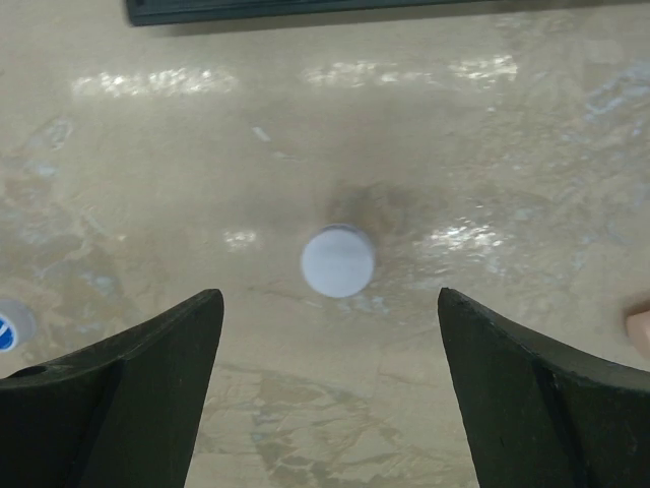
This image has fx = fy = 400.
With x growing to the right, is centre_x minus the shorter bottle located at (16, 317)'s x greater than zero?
yes
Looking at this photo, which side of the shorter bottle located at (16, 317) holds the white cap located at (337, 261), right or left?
right
